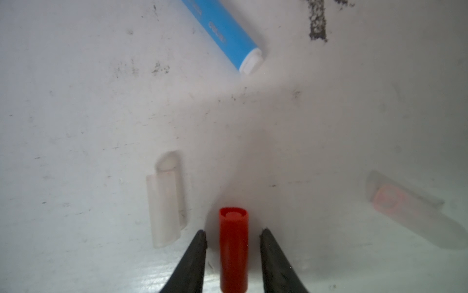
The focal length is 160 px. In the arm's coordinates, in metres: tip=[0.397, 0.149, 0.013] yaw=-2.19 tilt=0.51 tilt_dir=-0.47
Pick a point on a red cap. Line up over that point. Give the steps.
Red cap: at (233, 248)
Spot straight below the gripper: (231, 238)
Offset right in the image ≈ 0.002 m
Offset up in the image ≈ -0.001 m
Image right, in the arm's axes = (cos(yaw), sin(yaw)) = (cos(-2.19), sin(-2.19)) = (-0.580, -0.814)
Image up, in the arm's axes = (-sin(yaw), cos(yaw)) = (0.814, -0.580)
Move = offset right × image right + offset up × image up = 0.002 × (-0.580, -0.814) + (-0.001) × (0.814, -0.580) = (-0.002, -0.001) m
Goal = tip + move = (0.397, 0.149) + (-0.002, -0.001) = (0.395, 0.148) m
Length of the move = √((-0.002)² + (-0.001)²) = 0.002 m
Lined up before the move (within 0.02 m)? 0.002 < 0.02, so yes
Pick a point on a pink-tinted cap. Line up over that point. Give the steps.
Pink-tinted cap: at (405, 205)
Spot straight below the gripper: (231, 238)
Offset right in the image ≈ 0.098 m
Offset up in the image ≈ 0.018 m
Image right, in the arm's axes = (cos(yaw), sin(yaw)) = (cos(-2.19), sin(-2.19)) = (-0.580, -0.814)
Image up, in the arm's axes = (-sin(yaw), cos(yaw)) = (0.814, -0.580)
Move = offset right × image right + offset up × image up = 0.098 × (-0.580, -0.814) + 0.018 × (0.814, -0.580) = (-0.042, -0.090) m
Goal = tip + move = (0.397, 0.149) + (-0.042, -0.090) = (0.355, 0.059) m
Length of the move = √((-0.042)² + (-0.090)²) = 0.099 m
Lined up before the move (within 0.02 m)? 0.099 ≥ 0.02, so no
